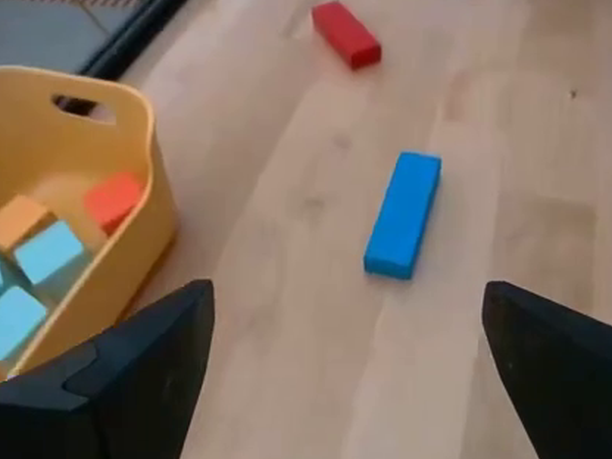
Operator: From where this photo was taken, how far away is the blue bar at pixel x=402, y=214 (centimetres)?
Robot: Approx. 25.1 centimetres
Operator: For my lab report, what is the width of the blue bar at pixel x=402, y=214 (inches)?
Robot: Approx. 1.0 inches
